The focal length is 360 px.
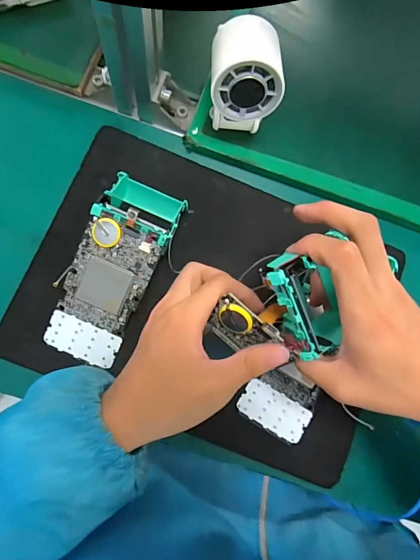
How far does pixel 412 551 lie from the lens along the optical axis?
321 millimetres

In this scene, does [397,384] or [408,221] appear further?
[408,221]

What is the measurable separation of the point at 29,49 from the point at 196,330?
35.4 centimetres

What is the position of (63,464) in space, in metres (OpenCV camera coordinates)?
(-0.083, 0.105, 0.206)

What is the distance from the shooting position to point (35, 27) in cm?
37.8

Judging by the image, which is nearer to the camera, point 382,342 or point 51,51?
point 382,342

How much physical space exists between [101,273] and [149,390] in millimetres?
132

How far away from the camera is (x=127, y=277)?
0.32m

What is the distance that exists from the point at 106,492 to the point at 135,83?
328 mm

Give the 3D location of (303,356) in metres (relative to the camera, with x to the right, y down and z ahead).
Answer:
(0.062, 0.051, 0.240)

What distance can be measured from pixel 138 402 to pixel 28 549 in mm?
105

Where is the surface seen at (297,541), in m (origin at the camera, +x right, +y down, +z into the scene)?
(0.078, 0.231, 0.320)

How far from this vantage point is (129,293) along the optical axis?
12.57 inches

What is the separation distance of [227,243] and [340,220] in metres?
0.18

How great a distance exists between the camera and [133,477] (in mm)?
233

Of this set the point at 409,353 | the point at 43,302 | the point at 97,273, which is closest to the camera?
the point at 409,353

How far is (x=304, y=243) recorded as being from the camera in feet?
0.72

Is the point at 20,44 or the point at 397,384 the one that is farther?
the point at 20,44

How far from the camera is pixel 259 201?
1.241ft

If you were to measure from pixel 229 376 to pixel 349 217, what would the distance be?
123mm

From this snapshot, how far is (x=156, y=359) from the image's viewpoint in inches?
9.01

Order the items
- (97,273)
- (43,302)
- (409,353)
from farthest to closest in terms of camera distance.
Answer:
(43,302), (97,273), (409,353)

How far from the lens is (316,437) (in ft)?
1.10
